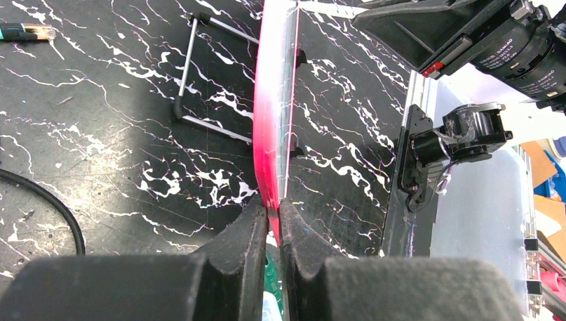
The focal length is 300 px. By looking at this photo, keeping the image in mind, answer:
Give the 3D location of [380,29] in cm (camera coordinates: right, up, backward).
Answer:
(9.2, 12.3, -28.9)

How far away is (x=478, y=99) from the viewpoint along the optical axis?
79.2 cm

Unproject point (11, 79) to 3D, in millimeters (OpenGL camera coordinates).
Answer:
(-239, 72, -260)

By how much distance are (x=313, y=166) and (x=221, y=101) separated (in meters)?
0.156

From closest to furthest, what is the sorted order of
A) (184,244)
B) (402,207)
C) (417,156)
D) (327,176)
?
(184,244) < (327,176) < (402,207) < (417,156)

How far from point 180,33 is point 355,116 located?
0.980 feet

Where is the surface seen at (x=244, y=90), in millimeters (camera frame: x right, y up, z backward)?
(-51, 91, -398)

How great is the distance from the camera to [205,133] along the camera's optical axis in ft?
1.153

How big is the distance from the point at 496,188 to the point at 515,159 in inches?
8.13

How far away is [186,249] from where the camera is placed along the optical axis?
307 mm

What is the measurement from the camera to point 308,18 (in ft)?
1.682

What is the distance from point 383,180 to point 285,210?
432 mm

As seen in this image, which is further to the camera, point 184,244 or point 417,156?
point 417,156

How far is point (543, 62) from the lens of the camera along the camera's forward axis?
0.272 metres

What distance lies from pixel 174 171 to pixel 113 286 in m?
0.306

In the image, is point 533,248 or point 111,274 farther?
point 533,248

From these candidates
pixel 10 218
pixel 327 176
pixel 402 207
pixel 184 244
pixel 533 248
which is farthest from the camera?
pixel 533 248

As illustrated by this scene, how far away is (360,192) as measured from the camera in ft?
1.562

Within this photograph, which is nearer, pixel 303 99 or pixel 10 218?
pixel 10 218

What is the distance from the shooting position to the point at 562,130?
1.455ft

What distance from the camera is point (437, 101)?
696mm

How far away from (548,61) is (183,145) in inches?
14.11

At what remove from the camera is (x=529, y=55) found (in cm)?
26.7
